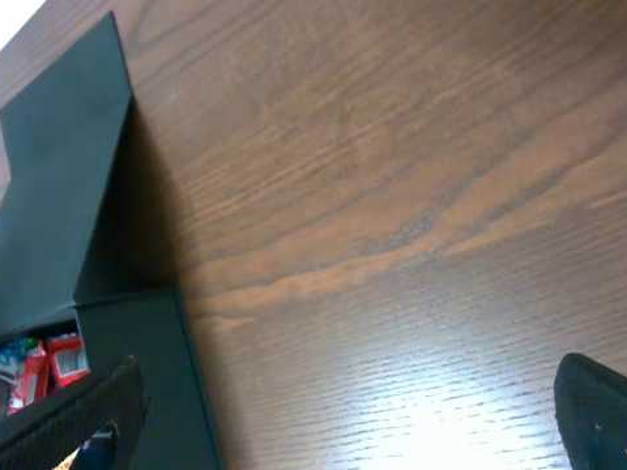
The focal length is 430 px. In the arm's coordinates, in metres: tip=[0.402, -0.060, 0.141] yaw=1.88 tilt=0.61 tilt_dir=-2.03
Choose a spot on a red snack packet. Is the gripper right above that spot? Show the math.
Red snack packet: at (67, 354)
Going straight down, the gripper lands at: (470, 294)
Gap right in the picture ≈ -0.293 m
Gap up in the picture ≈ -0.063 m
Picture right, in the arm's axes = (cos(yaw), sin(yaw)) = (cos(1.88), sin(1.88)) = (-0.304, 0.953)
Picture up, in the arm's axes = (-sin(yaw), cos(yaw)) = (-0.953, -0.304)
Move = gap right × picture right + gap up × picture up = -0.293 × (-0.304, 0.953) + (-0.063) × (-0.953, -0.304) = (0.149, -0.260) m
Target = tip + move = (0.402, -0.060) + (0.149, -0.260) = (0.551, -0.320) m
Length of the move = √(0.149² + (-0.260)²) = 0.300 m
Lined up (within 0.02 m)? 0.300 ≥ 0.02, so no
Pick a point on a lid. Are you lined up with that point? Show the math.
Lid: at (62, 119)
Going straight down, the gripper lands at: (470, 294)
Gap right in the picture ≈ -0.375 m
Gap up in the picture ≈ 0.137 m
Picture right, in the arm's axes = (cos(yaw), sin(yaw)) = (cos(1.88), sin(1.88)) = (-0.304, 0.953)
Picture up, in the arm's axes = (-sin(yaw), cos(yaw)) = (-0.953, -0.304)
Move = gap right × picture right + gap up × picture up = -0.375 × (-0.304, 0.953) + 0.137 × (-0.953, -0.304) = (-0.017, -0.399) m
Target = tip + move = (0.402, -0.060) + (-0.017, -0.399) = (0.385, -0.459) m
Length of the move = √((-0.017)² + (-0.399)²) = 0.399 m
Lined up (within 0.02 m)? 0.399 ≥ 0.02, so no
